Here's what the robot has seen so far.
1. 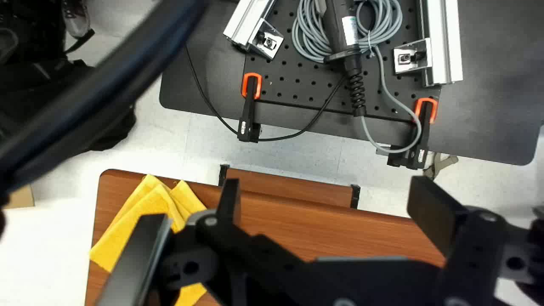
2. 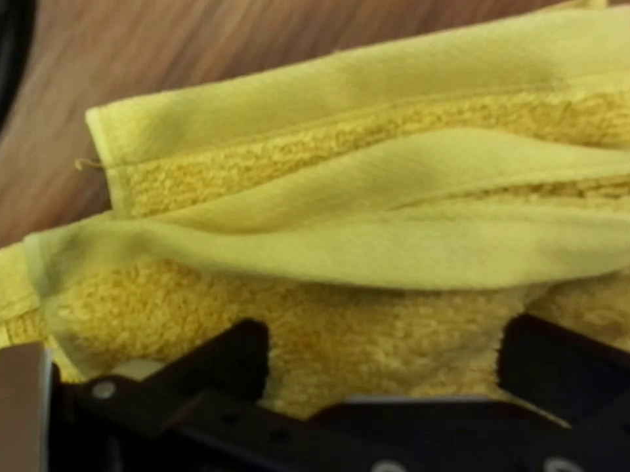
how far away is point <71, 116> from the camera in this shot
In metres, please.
Approx. 0.132 meters
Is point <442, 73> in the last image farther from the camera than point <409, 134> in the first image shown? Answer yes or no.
No
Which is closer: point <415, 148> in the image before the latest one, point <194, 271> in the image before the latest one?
Point <194, 271> in the image before the latest one
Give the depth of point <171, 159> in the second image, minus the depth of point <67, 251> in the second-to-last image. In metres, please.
-1.128 meters
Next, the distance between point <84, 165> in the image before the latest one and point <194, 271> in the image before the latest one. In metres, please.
Approx. 1.327 meters
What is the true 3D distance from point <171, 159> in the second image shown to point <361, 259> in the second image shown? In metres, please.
Approx. 0.058 meters
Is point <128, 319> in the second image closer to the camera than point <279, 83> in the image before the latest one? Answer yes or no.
Yes
